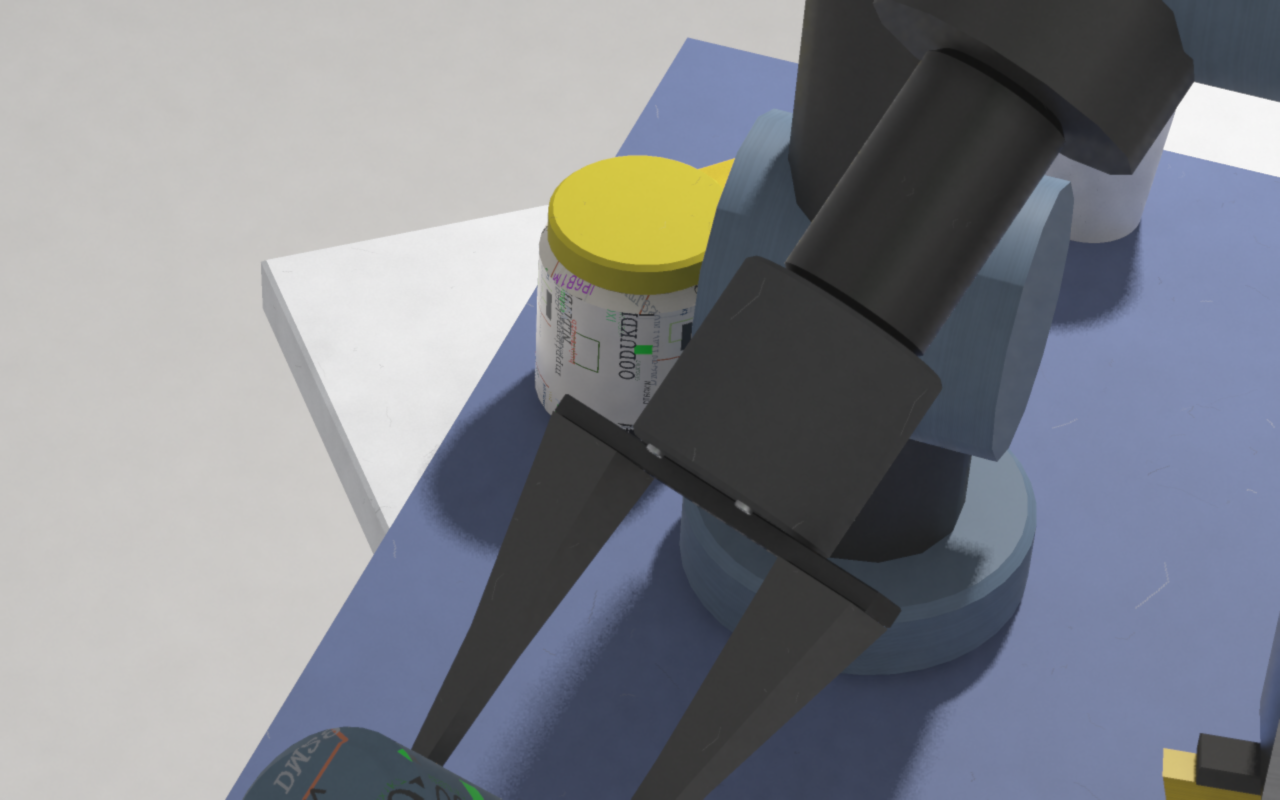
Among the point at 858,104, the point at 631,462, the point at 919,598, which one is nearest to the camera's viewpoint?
the point at 631,462

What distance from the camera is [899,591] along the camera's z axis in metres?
1.24

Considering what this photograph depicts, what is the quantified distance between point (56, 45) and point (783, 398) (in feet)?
7.47

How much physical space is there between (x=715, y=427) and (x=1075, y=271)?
64.0 cm

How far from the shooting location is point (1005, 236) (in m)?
1.16

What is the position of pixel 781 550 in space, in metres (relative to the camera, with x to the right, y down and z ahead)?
(0.035, 0.037, 0.829)

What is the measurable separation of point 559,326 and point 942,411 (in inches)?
7.84

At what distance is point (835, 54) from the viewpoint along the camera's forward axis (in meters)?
1.12

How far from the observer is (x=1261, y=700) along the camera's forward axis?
931mm

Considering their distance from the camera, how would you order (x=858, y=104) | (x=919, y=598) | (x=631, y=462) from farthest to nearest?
(x=919, y=598)
(x=858, y=104)
(x=631, y=462)

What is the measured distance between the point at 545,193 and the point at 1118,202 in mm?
1466

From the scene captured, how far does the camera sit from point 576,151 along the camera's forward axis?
2922 millimetres

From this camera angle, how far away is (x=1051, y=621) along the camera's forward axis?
1.28m

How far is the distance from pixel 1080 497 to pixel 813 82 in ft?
0.88

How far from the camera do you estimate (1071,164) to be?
1.43m

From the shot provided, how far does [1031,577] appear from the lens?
4.252ft

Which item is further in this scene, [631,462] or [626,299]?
[626,299]

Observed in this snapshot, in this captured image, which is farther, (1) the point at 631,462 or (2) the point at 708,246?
(2) the point at 708,246

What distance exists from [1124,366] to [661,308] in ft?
0.72

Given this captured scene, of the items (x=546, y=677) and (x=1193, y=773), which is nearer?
(x=1193, y=773)

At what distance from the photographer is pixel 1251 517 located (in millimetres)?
1327

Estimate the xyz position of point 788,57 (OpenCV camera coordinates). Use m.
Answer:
(0.135, -0.311, 3.042)

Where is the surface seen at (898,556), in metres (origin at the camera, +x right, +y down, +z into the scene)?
(0.096, 0.058, 1.249)
